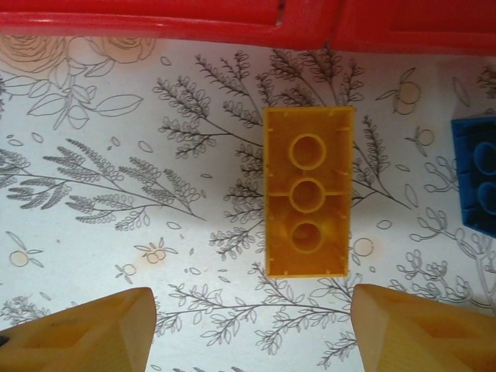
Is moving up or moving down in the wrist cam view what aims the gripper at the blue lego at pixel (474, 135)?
up
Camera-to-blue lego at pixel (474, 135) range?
~12.0 centimeters
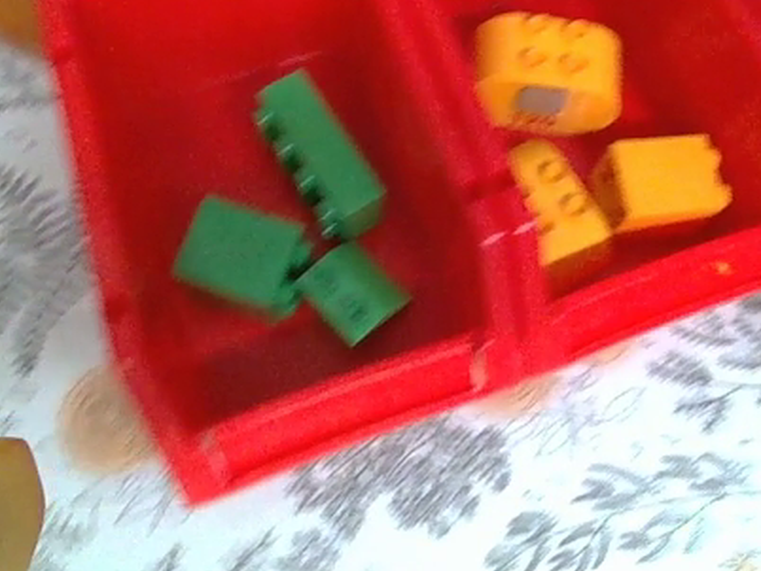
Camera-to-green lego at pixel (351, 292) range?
~26.4 centimeters
